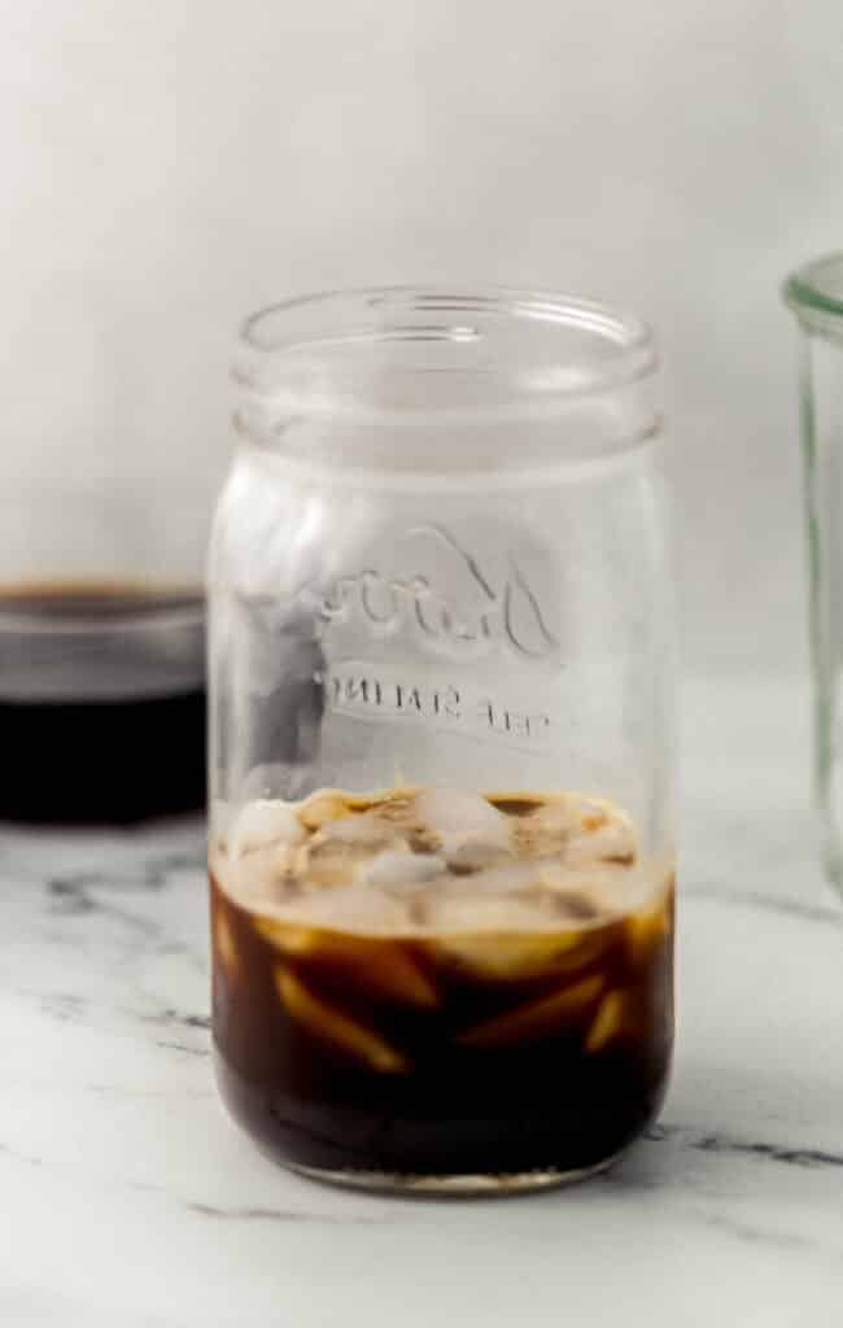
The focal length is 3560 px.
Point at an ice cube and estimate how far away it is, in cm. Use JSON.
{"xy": [510, 938], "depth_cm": 71.1}
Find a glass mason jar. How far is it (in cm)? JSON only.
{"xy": [441, 739], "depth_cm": 78.6}
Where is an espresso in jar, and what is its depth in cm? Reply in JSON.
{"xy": [442, 983], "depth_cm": 71.1}
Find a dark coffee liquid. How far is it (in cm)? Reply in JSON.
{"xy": [439, 1065], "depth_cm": 71.2}
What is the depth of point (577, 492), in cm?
73.3
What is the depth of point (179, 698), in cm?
93.1
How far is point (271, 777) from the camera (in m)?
0.770
